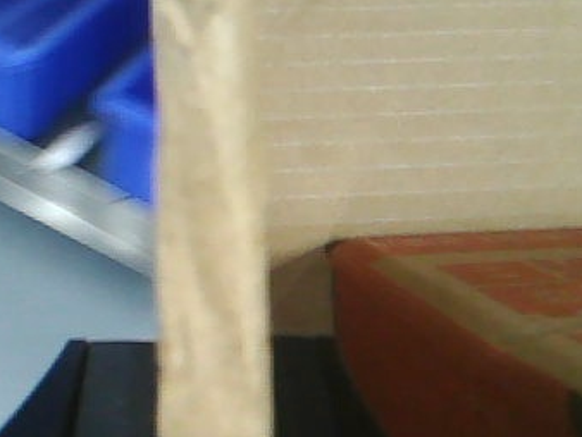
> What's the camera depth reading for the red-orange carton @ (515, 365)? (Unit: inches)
6.2
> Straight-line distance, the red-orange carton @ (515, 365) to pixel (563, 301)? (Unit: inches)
1.3
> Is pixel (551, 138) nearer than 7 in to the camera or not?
No.
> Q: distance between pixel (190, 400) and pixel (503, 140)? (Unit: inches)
8.9
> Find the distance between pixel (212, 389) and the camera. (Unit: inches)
2.9
